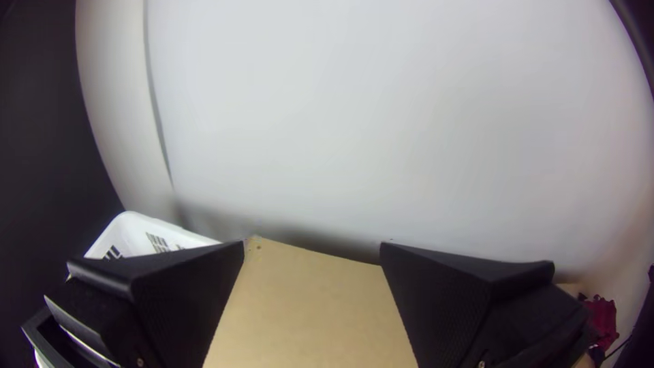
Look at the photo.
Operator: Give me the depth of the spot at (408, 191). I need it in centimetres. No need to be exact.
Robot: 45 cm.
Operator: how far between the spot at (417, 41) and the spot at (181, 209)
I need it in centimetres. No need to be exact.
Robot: 83 cm.
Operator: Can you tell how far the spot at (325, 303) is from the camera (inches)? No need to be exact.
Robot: 15 in.
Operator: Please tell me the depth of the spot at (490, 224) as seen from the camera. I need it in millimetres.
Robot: 434 mm.
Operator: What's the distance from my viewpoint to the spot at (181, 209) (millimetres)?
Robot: 742 mm.
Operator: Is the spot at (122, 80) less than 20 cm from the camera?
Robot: No.
